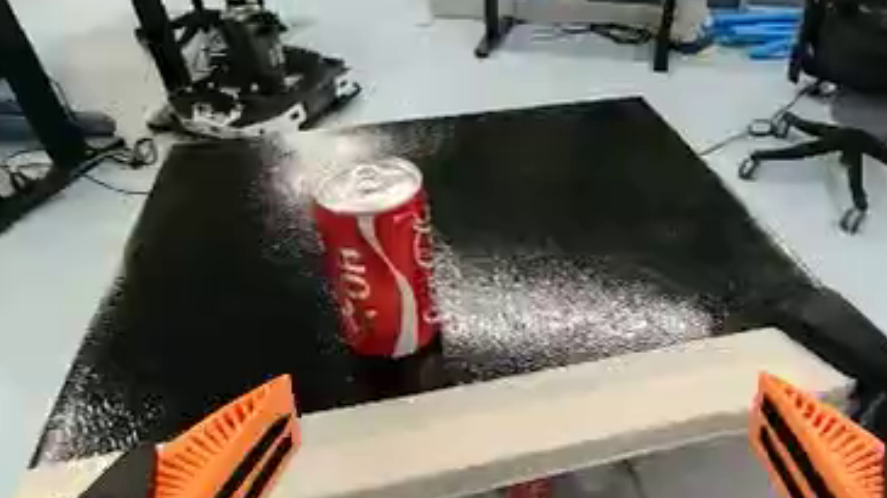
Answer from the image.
> Give an estimate of the overall length of the red can located at (x=368, y=207). Report lengths in metres.
0.111m.
> For the red can located at (x=368, y=207), is its width over 0.12m? (Y/N)
N.
